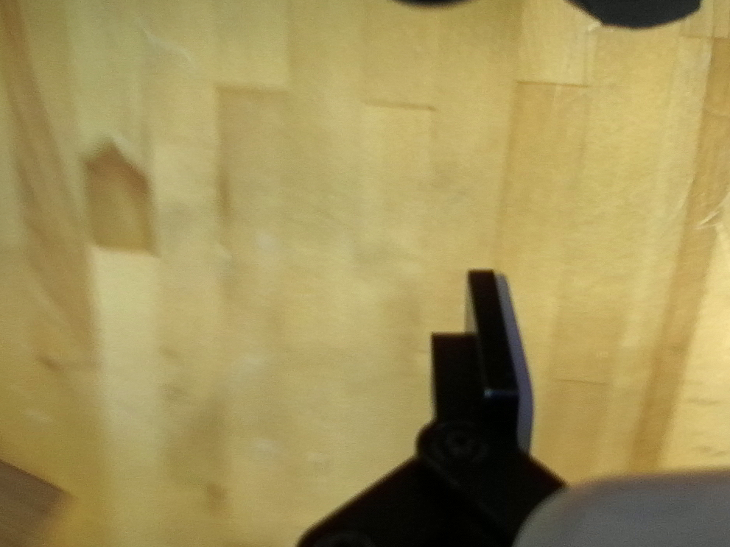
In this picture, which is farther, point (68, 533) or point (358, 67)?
point (68, 533)

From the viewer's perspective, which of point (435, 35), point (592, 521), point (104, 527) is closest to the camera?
point (592, 521)

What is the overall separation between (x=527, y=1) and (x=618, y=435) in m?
0.190

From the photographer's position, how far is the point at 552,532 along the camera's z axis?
0.252ft

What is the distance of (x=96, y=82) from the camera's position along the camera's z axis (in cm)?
30.3

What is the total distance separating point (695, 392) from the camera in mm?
325

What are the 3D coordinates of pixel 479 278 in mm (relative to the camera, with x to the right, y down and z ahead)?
(20, 1, 136)

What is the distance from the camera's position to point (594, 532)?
0.075 metres

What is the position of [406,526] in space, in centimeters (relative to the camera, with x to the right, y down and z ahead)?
(0.5, 3.2, 10.1)

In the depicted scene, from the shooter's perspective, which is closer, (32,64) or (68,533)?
(32,64)

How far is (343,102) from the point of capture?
29.3cm

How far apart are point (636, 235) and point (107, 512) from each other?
0.933 feet

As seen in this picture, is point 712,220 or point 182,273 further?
point 182,273

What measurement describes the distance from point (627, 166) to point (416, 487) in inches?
8.57

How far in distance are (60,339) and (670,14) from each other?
0.955 feet

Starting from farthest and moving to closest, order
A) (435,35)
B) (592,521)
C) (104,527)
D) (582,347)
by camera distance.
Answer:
(104,527) > (582,347) > (435,35) > (592,521)

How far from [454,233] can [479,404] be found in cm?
20.0

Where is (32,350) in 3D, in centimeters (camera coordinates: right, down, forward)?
(-14.9, 3.4, 35.9)

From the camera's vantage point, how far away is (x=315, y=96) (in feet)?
0.964

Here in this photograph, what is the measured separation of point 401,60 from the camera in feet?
0.932

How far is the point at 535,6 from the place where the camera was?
0.887ft

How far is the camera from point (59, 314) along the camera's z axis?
349 millimetres

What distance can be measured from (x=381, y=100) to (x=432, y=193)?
0.041 meters
